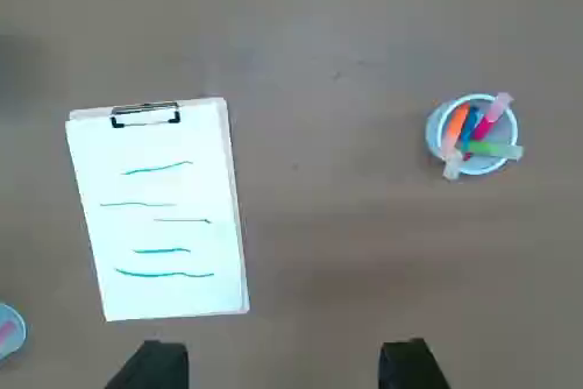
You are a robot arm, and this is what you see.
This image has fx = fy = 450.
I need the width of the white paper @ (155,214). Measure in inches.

Somewhere near 8.9 in.

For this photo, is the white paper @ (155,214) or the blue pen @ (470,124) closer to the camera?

That's the blue pen.

